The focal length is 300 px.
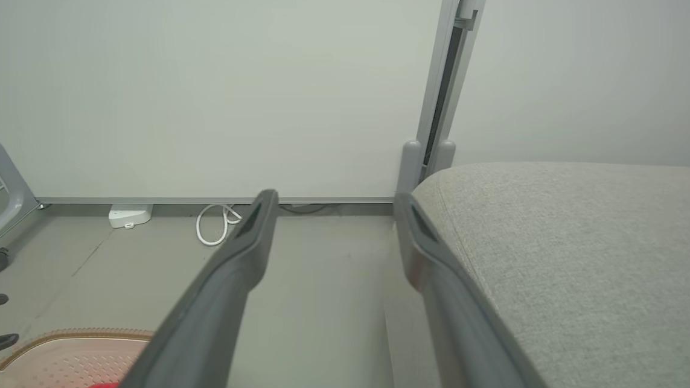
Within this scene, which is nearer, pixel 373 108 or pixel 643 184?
pixel 643 184

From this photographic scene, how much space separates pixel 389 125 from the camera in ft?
2.080

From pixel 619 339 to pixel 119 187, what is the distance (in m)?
0.892

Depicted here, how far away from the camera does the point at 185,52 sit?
1.719 ft

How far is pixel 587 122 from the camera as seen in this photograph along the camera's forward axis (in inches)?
25.47

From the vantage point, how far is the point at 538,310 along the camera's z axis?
210 millimetres

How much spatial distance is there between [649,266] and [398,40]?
479 mm

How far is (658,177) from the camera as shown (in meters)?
0.341

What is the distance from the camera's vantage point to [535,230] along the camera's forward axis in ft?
0.875

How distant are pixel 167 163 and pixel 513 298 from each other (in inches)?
27.84

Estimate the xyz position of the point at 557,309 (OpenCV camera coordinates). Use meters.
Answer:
(0.148, 0.080, 0.206)

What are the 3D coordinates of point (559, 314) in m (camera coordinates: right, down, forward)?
(0.147, 0.083, 0.203)

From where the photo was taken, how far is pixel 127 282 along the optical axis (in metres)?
0.611

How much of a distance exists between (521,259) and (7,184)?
3.406 ft

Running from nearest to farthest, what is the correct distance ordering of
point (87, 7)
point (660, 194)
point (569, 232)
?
point (569, 232) → point (660, 194) → point (87, 7)

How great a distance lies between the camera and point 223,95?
575 mm

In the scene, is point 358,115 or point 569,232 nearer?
point 569,232
